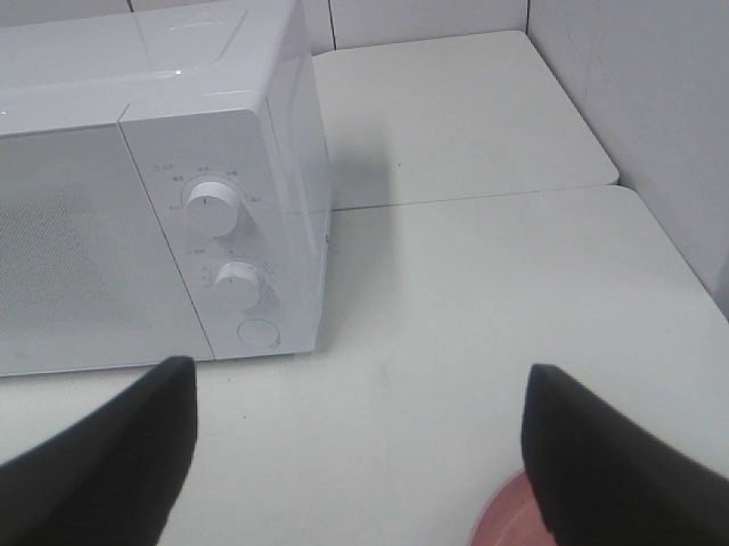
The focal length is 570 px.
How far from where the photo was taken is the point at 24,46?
1.698 ft

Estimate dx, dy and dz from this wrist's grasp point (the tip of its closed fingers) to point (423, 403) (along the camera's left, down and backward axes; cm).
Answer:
(-4.8, 9.4, -35.2)

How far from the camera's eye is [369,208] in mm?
691

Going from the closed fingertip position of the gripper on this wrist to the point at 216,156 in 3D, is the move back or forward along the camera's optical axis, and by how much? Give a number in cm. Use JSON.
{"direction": "forward", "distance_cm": 26.0}

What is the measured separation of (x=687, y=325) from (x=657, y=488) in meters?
0.495

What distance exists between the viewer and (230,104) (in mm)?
368

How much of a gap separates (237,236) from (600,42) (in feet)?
1.808

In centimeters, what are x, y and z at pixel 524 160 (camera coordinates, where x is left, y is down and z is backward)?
(-20.3, -11.7, -73.0)

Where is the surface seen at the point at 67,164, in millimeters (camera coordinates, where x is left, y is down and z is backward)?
(198, -59, -383)

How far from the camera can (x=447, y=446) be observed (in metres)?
0.441

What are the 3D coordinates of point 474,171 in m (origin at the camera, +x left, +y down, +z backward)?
(-0.139, -0.104, -0.726)

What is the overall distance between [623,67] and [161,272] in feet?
1.836

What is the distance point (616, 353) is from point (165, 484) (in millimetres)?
466

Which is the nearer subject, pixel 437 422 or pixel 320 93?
pixel 437 422

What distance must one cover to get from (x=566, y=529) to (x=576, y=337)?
43.5cm

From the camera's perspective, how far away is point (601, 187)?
0.672 metres

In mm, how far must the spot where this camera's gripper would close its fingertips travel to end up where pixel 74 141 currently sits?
331

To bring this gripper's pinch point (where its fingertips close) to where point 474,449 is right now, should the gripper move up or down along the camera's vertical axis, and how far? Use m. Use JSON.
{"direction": "down", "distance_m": 0.119}

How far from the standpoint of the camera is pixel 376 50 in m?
1.067

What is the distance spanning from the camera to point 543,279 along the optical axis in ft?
1.861

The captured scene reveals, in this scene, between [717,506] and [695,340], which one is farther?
[695,340]

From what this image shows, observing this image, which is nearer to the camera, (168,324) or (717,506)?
(717,506)

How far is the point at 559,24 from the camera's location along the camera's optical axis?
85.7 cm

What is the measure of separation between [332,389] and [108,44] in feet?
1.158

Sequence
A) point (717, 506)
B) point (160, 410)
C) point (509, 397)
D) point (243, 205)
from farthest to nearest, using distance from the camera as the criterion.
point (509, 397), point (243, 205), point (160, 410), point (717, 506)

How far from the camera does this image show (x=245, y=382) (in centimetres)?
50.9

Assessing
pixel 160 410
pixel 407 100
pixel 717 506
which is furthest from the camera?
pixel 407 100
